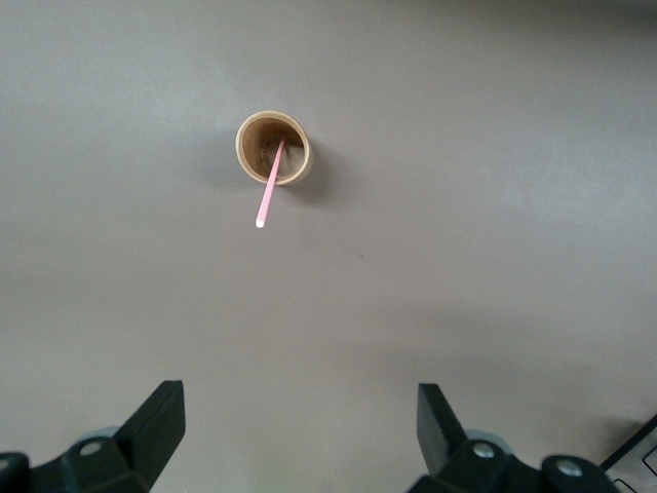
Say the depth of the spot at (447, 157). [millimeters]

565 millimetres

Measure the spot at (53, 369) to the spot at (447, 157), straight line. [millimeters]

684 millimetres

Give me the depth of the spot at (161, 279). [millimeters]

596 millimetres

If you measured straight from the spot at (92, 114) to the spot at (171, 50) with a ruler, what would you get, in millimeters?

145 millimetres

